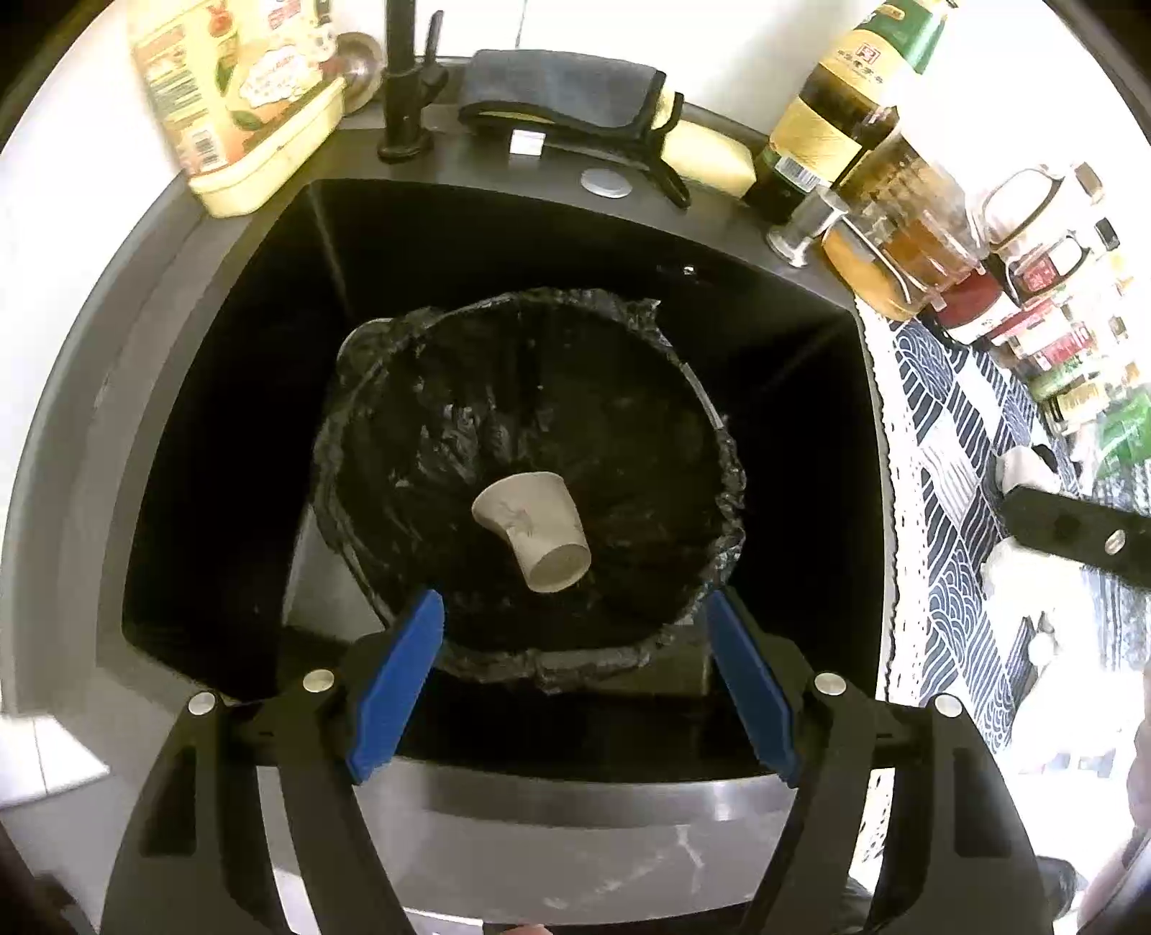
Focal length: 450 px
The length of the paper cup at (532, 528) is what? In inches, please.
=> It measures roughly 3.8 in.
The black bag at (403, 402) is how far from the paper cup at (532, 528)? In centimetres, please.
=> They're about 12.7 cm apart.
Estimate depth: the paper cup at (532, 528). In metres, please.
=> 0.314 m.
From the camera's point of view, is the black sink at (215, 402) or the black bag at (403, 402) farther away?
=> It's the black bag.
